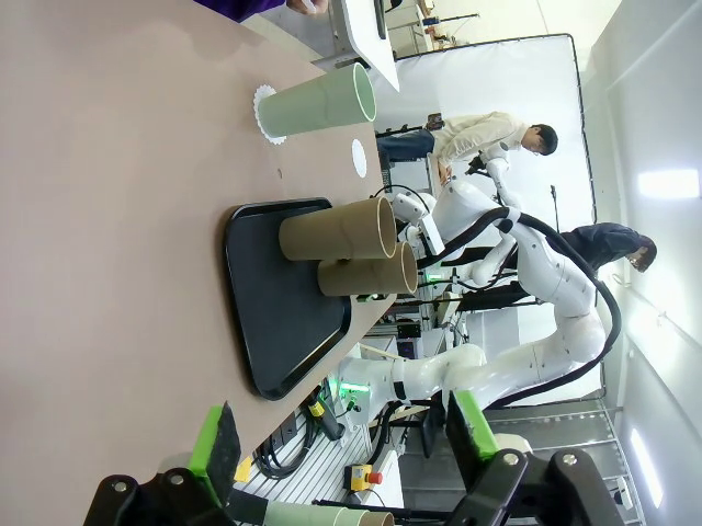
Please check if the brown cup at column 357, row 230's width goes beyond 0.03 m. Answer yes or no.
yes
